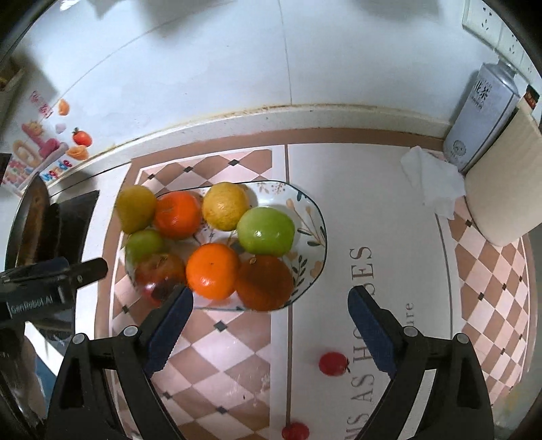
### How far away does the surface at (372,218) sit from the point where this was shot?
0.251 m

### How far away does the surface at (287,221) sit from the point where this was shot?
0.211 m

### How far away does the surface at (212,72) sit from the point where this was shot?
0.226 m

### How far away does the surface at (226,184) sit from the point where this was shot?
0.229 m

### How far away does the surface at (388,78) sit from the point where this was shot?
0.213 m

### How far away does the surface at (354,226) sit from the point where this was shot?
0.251 m

